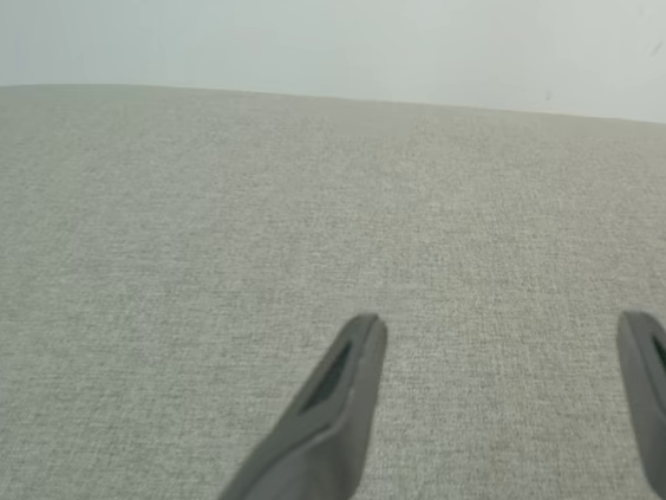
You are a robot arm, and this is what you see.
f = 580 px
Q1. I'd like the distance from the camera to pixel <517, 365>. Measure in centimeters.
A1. Close to 19.9cm.

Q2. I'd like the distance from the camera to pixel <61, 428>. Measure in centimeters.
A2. Close to 19.9cm.

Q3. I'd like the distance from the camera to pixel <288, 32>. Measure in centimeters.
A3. Close to 66.2cm.

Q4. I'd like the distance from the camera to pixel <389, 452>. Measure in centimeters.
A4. Close to 18.0cm.

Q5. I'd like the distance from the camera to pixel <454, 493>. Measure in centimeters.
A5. Close to 16.7cm.

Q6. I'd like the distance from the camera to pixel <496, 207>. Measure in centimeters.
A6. Close to 28.0cm.

